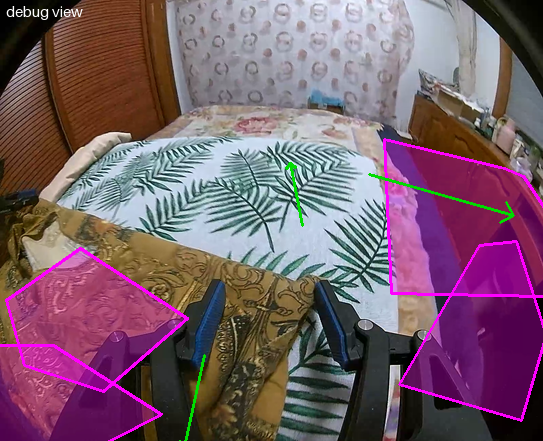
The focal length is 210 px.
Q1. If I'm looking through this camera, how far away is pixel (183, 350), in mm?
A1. 66 millimetres

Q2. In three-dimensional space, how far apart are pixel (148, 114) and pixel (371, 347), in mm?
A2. 1457 millimetres

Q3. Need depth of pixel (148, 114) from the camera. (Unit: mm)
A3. 1001 millimetres

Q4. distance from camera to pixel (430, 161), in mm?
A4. 1219 millimetres

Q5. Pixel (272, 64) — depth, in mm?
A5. 1459 millimetres

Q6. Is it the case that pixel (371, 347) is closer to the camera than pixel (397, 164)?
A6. yes

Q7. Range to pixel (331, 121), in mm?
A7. 1058 millimetres

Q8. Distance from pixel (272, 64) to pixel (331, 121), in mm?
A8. 1026 millimetres

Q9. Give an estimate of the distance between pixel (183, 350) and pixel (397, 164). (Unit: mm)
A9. 950 millimetres

